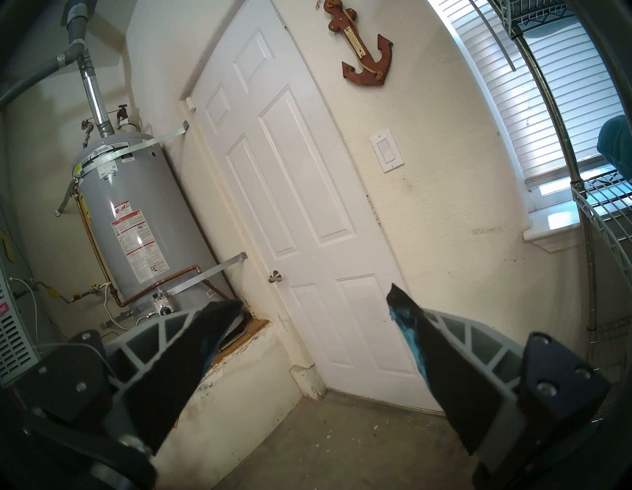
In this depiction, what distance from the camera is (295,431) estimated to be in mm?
1295

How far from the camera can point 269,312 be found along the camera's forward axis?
5.046 feet

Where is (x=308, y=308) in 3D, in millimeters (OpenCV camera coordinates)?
(-24, 383, 1311)

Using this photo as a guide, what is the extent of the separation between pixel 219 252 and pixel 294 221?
77.4 centimetres

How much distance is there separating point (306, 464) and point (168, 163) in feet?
6.85

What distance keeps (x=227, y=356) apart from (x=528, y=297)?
4.597 feet

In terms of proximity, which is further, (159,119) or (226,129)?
(159,119)

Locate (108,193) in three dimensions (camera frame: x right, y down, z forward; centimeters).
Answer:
(-116.6, -26.1, 121.4)

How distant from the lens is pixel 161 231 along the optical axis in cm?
134.1

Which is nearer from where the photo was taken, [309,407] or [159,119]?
[309,407]

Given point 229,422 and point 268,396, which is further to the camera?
point 268,396

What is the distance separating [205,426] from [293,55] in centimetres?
175.5

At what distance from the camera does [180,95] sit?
50.58 inches

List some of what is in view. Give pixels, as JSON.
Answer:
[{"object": "window", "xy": [562, 103]}, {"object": "water heater", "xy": [137, 212]}]

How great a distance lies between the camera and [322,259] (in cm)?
110.0

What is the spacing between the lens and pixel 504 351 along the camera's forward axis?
0.06m

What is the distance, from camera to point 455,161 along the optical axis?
0.58 metres

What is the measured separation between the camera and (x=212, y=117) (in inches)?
48.51
